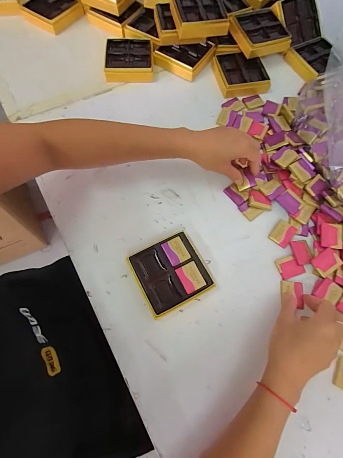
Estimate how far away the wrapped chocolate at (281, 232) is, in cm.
42.9
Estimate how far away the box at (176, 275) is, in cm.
39.2
